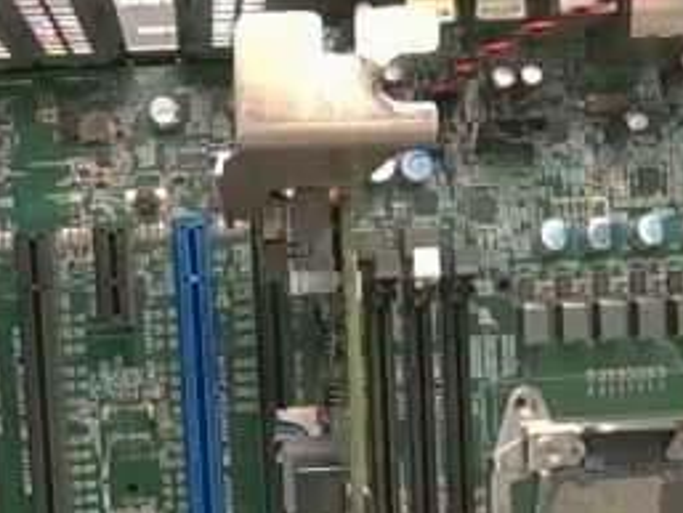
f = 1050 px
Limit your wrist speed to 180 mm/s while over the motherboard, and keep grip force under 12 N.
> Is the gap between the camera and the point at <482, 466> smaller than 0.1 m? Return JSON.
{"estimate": false}
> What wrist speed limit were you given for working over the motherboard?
180 mm/s.
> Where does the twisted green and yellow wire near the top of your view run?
It's red and black, at the upper right.
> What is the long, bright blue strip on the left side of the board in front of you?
It is an expansion card slot on the motherboard.
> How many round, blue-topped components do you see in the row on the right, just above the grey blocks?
Three.
